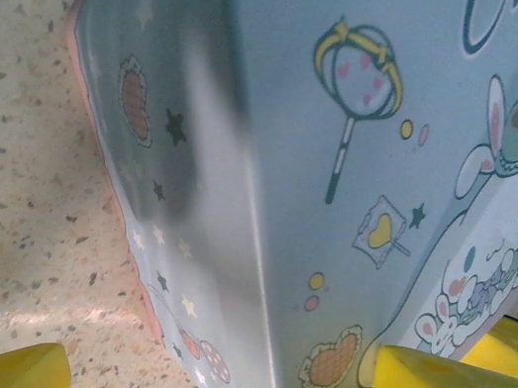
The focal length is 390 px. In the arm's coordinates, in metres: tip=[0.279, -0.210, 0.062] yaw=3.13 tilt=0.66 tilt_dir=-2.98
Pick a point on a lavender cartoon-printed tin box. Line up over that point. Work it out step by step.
Lavender cartoon-printed tin box: at (316, 148)
Spot straight below the gripper: (219, 364)
Error right in the picture ~ -0.001 m
Error up in the picture ~ 0.055 m
Picture right, in the arm's axes = (cos(yaw), sin(yaw)) = (cos(3.13), sin(3.13)) = (-1.000, 0.012)
Picture up, in the arm's axes = (-sin(yaw), cos(yaw)) = (-0.012, -1.000)
Move = error right * picture right + error up * picture up = -0.001 * (-1.000, 0.012) + 0.055 * (-0.012, -1.000) = (0.000, -0.055) m
Goal = tip + move = (0.279, -0.210) + (0.000, -0.055) = (0.279, -0.265) m
Length of the move = sqrt(0.000**2 + (-0.055)**2) = 0.055 m
Lined up to begin with (within 0.02 m)? 0.055 >= 0.02, so no
